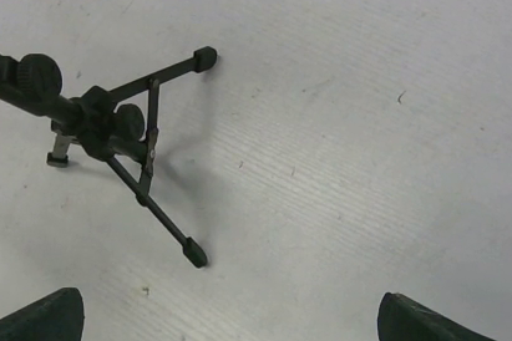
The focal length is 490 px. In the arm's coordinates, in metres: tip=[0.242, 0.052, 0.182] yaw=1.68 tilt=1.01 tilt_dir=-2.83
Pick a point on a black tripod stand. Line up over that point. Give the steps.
Black tripod stand: at (90, 121)
Going straight down, the gripper lands at: (318, 298)
Error right in the picture ≈ -0.111 m
Error up in the picture ≈ 0.098 m
Picture right, in the arm's axes = (cos(yaw), sin(yaw)) = (cos(1.68), sin(1.68)) = (-0.109, 0.994)
Picture up, in the arm's axes = (-sin(yaw), cos(yaw)) = (-0.994, -0.109)
Move = error right · picture right + error up · picture up = -0.111 · (-0.109, 0.994) + 0.098 · (-0.994, -0.109) = (-0.085, -0.121) m
Target = tip + move = (0.242, 0.052) + (-0.085, -0.121) = (0.157, -0.069) m
Distance to move = √((-0.085)² + (-0.121)²) = 0.148 m
Lined up to begin with (within 0.02 m)? 0.148 ≥ 0.02, so no
